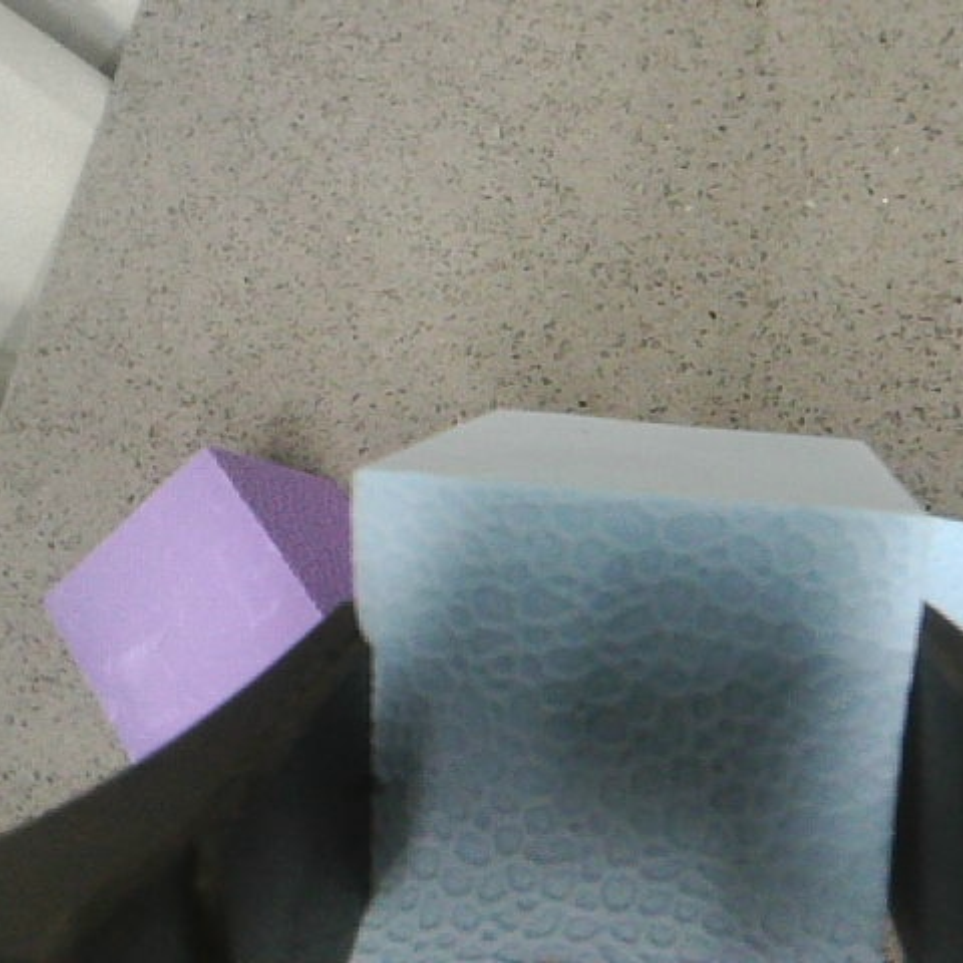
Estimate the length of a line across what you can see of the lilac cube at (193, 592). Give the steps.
Actual size ~ 8.1 cm
Edges: (88, 681), (327, 480)
Size in the image = sqrt((327 - 88)**2 + (681 - 480)**2) = 312 px
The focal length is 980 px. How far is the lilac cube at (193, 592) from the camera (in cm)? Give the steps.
Depth = focal length * actual size / size in the image = 980 * 8.1 / 312 = 25.4 cm
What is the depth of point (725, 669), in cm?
9.6
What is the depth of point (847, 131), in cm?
28.7
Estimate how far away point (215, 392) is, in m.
0.33
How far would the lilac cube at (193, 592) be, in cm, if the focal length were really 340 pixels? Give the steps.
Depth = focal length * actual size / size in the image = 340 * 8.1 / 312 = 8.8 cm
